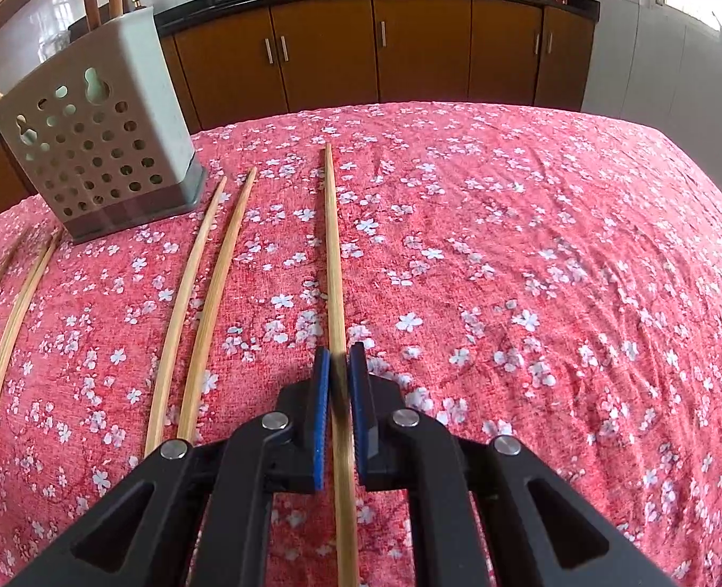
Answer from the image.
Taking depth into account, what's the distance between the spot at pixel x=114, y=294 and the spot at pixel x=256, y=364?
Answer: about 11.5 cm
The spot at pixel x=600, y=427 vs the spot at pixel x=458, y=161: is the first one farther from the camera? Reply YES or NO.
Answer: NO
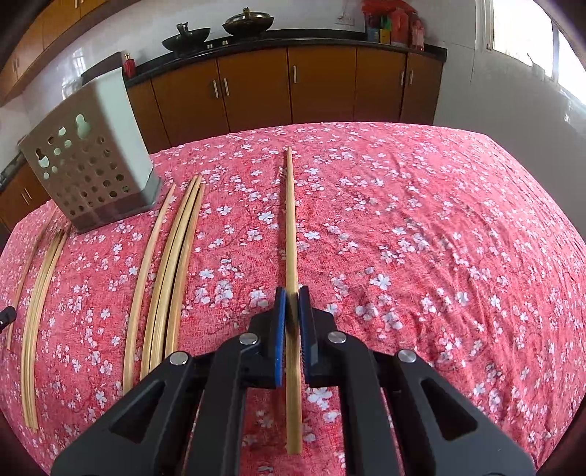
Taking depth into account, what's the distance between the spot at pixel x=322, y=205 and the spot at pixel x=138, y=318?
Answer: about 17.0 cm
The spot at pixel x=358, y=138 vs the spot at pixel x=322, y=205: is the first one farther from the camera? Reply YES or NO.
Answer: YES
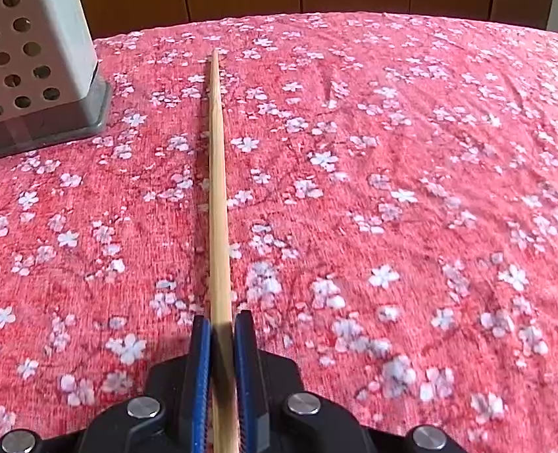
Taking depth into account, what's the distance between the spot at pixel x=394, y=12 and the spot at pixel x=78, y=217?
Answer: about 152.2 cm
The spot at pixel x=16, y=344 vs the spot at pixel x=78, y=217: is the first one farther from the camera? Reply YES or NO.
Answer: NO
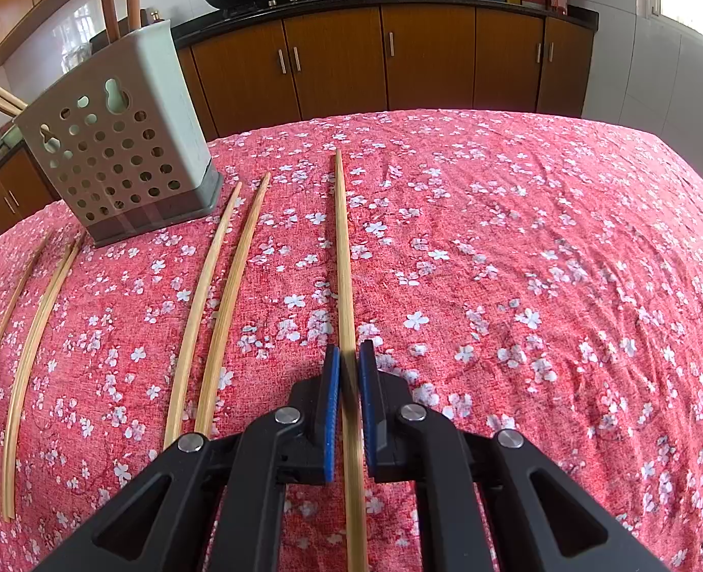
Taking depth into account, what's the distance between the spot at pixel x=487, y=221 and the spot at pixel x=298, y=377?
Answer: about 14.5 cm
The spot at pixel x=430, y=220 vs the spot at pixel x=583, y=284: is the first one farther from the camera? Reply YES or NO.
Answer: YES
